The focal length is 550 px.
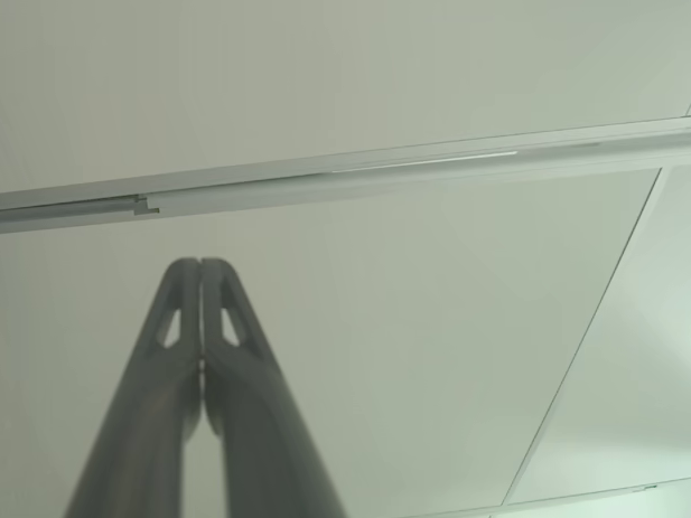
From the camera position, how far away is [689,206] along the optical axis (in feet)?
3.14

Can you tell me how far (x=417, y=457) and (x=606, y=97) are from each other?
770mm

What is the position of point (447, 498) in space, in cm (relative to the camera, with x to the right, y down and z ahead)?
(21.8, 54.3, 135.1)

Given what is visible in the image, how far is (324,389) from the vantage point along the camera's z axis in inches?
40.08

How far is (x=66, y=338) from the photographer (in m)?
0.80

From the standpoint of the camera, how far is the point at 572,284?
1.00 metres

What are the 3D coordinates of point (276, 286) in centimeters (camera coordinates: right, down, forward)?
(-10.9, 4.4, 85.4)

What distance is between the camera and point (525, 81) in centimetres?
75.8

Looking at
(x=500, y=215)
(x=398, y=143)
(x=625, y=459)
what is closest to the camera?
(x=398, y=143)

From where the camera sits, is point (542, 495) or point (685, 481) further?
point (685, 481)

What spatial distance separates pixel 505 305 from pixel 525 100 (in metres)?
0.36

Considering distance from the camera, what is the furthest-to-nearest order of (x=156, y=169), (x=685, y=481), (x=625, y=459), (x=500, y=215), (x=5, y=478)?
(x=685, y=481) → (x=625, y=459) → (x=500, y=215) → (x=156, y=169) → (x=5, y=478)

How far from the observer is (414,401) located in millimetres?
1097

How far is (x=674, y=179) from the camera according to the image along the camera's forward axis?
916 millimetres

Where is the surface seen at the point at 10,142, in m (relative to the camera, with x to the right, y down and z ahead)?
(-0.393, -0.138, 0.578)

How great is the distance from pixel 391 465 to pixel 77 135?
36.69 inches

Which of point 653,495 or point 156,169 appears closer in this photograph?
point 156,169

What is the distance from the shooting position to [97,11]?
52.6 centimetres

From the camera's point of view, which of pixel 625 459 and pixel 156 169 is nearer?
pixel 156 169

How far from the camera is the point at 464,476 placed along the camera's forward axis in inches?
51.28

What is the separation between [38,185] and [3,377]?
318 mm

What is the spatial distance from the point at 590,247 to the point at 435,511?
757mm

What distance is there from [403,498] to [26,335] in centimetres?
91.3
